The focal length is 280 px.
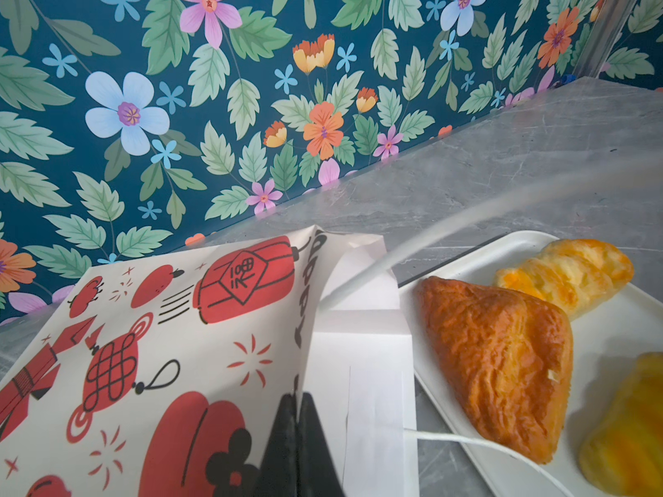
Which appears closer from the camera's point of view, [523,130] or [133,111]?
[133,111]

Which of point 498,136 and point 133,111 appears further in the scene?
point 498,136

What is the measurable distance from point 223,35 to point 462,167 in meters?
0.380

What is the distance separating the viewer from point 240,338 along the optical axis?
12.6cm

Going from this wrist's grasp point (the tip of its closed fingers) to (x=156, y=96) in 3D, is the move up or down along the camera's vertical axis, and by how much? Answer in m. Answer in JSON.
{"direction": "up", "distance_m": 0.223}

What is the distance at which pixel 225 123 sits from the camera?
367 mm

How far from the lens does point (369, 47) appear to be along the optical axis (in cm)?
41.3

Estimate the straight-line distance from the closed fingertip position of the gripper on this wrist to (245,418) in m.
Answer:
0.026

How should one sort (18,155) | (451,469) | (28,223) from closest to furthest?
(451,469), (18,155), (28,223)

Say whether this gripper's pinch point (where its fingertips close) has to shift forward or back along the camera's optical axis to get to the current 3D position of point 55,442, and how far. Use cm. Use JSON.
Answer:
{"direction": "forward", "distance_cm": 3.4}

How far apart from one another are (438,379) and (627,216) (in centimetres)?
30.9

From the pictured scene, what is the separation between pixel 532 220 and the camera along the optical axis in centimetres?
37.9

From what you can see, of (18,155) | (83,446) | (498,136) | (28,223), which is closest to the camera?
(83,446)

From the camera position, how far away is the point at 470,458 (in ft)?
0.703

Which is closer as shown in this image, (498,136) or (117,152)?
(117,152)

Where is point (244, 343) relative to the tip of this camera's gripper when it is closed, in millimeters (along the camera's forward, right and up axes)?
(31, -28, 11)

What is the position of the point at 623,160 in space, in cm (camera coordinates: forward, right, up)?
(43.6, 39.8, 11.2)

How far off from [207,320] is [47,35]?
12.95 inches

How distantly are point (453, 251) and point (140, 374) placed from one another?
1.099ft

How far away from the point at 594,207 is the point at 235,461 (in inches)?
18.56

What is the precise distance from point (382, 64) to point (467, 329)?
38.1cm

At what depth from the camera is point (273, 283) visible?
0.457ft

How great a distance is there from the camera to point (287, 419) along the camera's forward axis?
7.7cm

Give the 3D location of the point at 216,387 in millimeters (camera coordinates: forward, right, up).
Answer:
(115, -50, -56)

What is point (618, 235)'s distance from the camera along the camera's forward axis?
35.2 cm

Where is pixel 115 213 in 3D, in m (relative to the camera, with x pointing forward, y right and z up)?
(0.355, -0.302, 0.045)

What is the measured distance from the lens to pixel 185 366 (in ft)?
0.412
